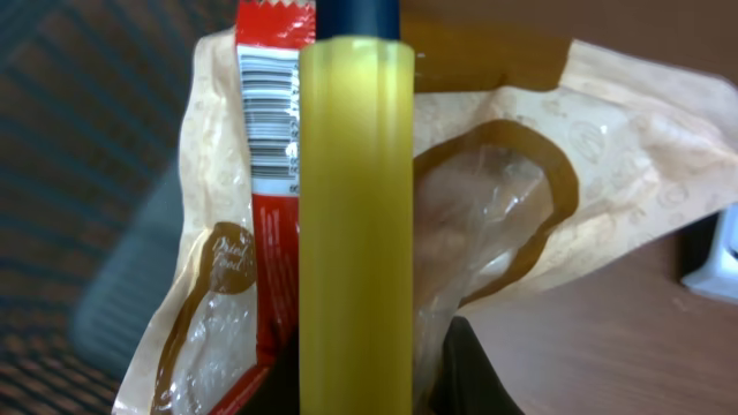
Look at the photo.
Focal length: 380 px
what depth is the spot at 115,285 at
0.455 meters or so.
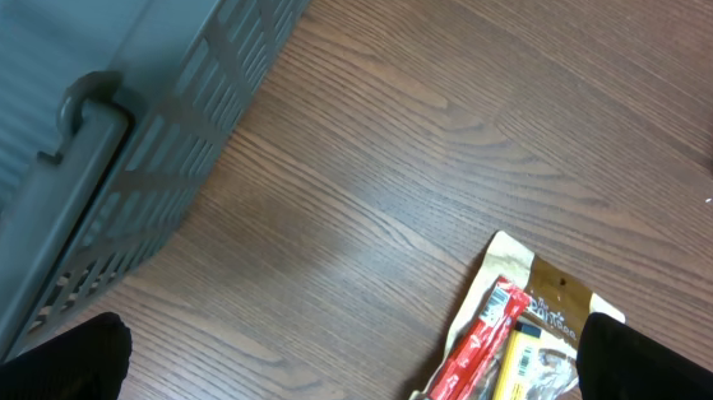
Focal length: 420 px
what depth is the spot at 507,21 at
0.399 meters or so.
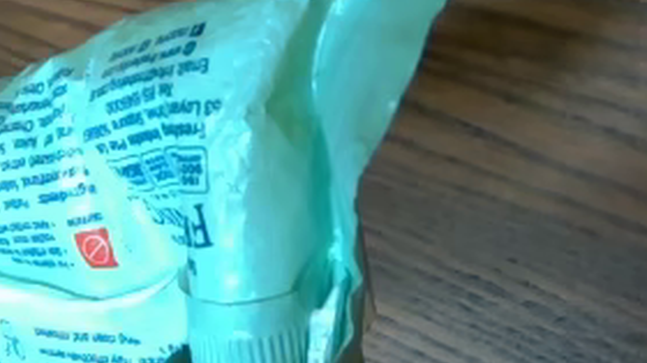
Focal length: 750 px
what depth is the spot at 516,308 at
0.177 meters or so.
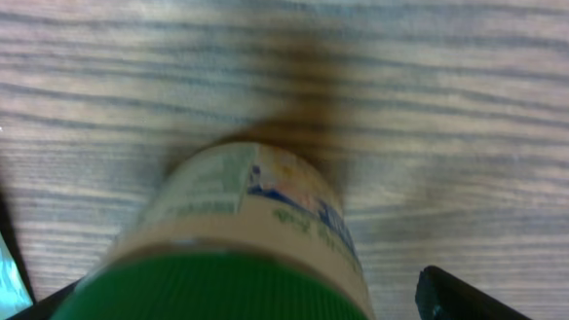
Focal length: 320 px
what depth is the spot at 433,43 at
0.097 meters or so.
